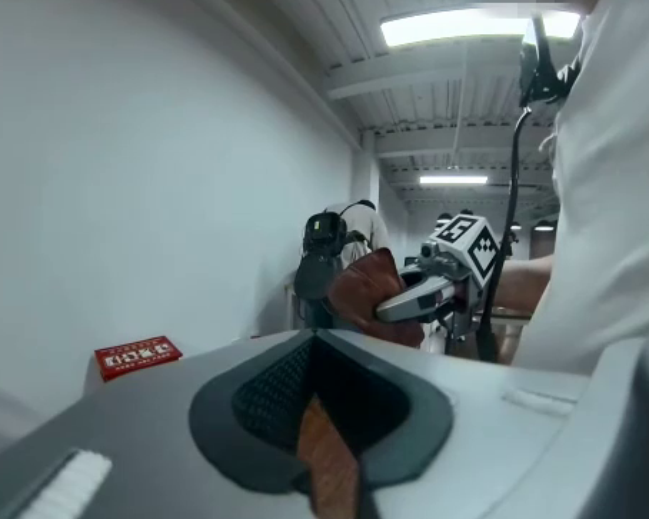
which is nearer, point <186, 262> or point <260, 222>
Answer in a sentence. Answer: Point <186, 262> is closest.
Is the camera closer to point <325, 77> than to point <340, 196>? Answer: Yep.
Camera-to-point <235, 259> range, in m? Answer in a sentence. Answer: I'd estimate 1.20 metres.
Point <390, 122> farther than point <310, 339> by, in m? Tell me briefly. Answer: Close to 2.03 metres.
